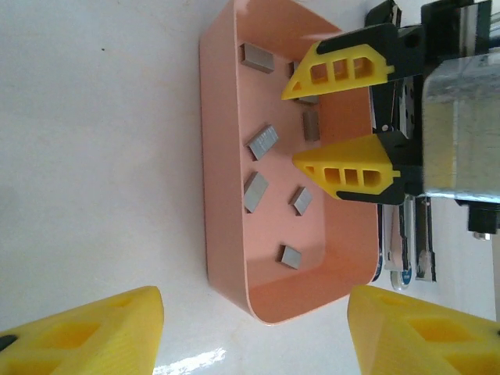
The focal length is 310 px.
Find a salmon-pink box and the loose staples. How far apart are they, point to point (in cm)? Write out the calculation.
Salmon-pink box: at (209, 155), depth ~ 17.1 cm
Loose staples: at (262, 142), depth ~ 21.1 cm
Offset across the image ~ 3.4 cm
Depth offset = 21.1 - 17.1 = 4.0 cm
Straight-line distance = sqrt(offset across the image**2 + depth offset**2) = sqrt(3.4**2 + 4.0**2) = 5.2 cm
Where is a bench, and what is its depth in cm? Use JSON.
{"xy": [94, 141], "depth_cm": 14.4}
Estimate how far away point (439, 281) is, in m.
0.432
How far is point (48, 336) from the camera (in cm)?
6.6
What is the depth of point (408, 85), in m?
0.309
